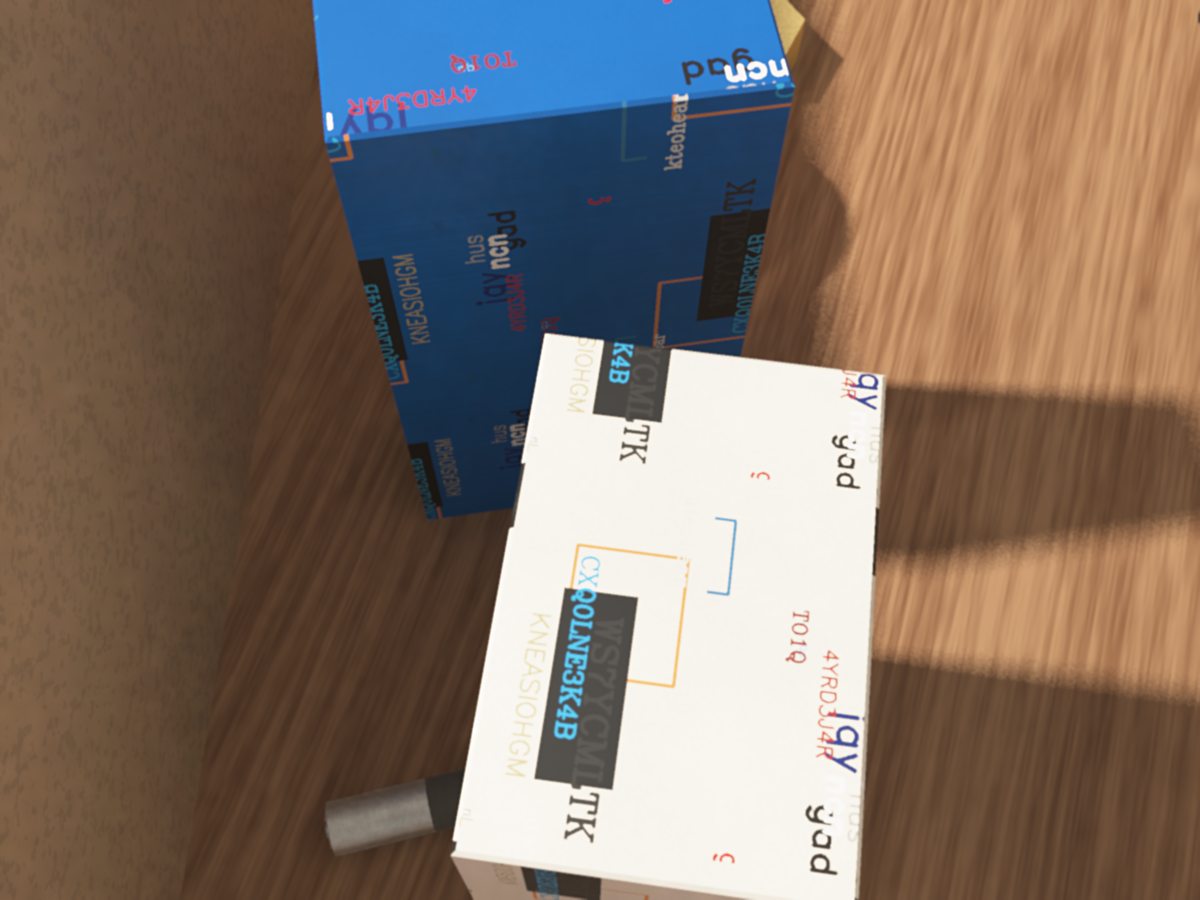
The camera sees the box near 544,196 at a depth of twenty-seven centimetres.
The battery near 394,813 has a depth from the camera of thirty-six centimetres.
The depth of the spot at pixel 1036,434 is forty-two centimetres.
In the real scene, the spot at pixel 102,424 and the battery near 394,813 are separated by thirteen centimetres, point to point.
